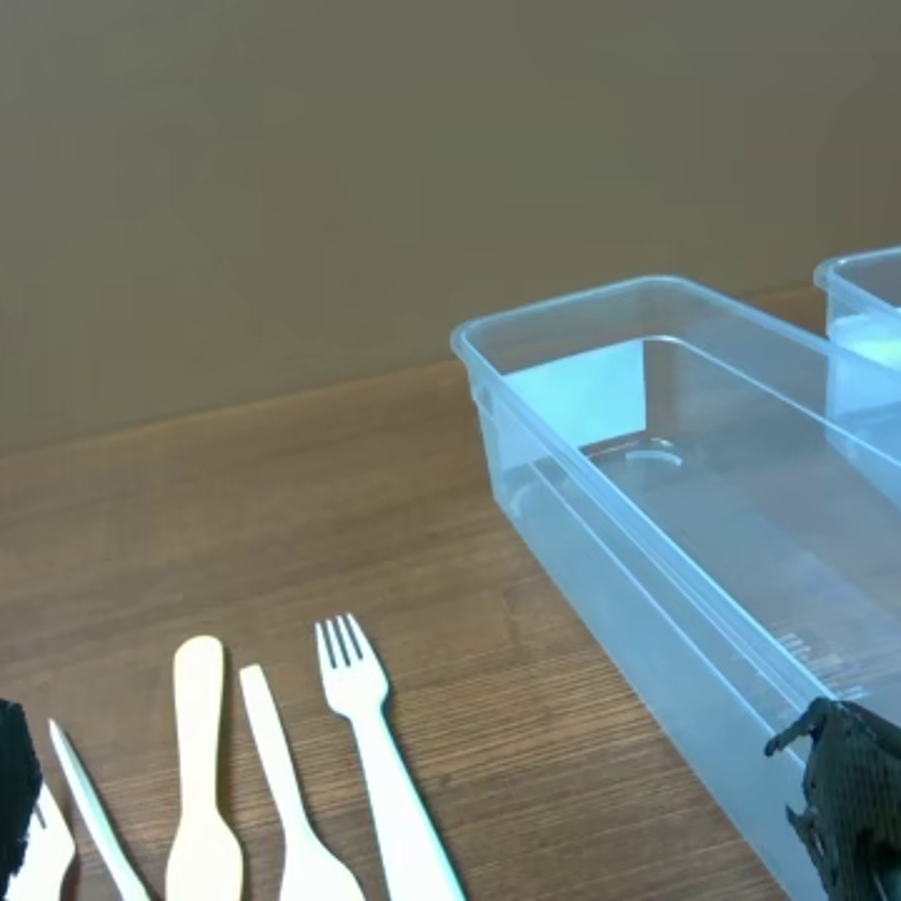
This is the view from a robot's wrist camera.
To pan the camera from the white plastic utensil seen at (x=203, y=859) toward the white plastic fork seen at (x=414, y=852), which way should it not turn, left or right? Left.
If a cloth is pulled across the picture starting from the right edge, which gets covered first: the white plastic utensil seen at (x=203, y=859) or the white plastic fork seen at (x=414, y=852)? The white plastic fork.
